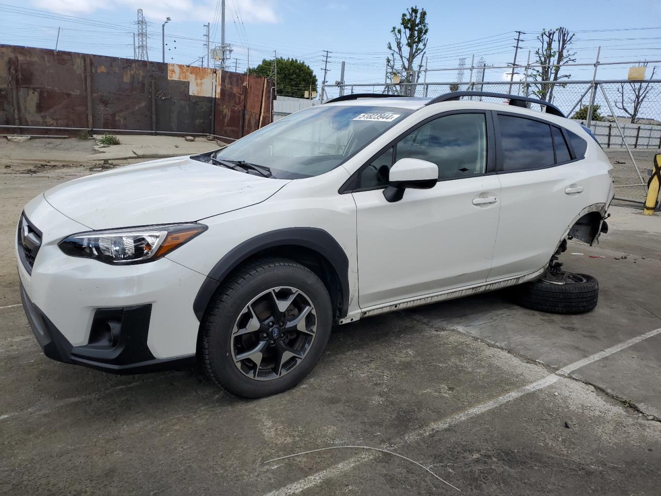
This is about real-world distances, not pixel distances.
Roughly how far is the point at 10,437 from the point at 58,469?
0.41 m

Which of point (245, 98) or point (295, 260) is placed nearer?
point (295, 260)

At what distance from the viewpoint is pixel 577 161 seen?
452 centimetres

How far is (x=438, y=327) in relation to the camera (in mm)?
4238

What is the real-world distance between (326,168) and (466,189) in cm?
105

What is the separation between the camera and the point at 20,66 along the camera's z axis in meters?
15.8

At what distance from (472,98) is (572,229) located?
4.78ft

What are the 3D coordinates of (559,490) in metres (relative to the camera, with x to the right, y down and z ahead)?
(1.03, 1.09, 2.40)

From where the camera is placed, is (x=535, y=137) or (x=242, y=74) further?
(x=242, y=74)

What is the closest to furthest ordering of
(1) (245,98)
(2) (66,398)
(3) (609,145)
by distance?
(2) (66,398) → (1) (245,98) → (3) (609,145)

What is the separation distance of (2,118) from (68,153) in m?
2.79

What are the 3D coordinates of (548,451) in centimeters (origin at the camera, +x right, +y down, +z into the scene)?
(110, 102, 269)

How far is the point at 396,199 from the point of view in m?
3.29

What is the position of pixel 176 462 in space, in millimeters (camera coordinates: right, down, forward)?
(-711, 994, 2471)

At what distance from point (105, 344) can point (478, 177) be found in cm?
266

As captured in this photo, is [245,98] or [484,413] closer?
[484,413]

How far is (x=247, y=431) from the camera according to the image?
8.95 feet

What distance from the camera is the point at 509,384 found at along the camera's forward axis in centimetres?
335

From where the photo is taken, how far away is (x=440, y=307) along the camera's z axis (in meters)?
4.71

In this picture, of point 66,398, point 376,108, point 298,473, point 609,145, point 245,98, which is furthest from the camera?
point 609,145

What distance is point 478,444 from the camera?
271cm

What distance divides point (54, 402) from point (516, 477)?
2.43 m

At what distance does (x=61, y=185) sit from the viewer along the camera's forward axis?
11.3 ft
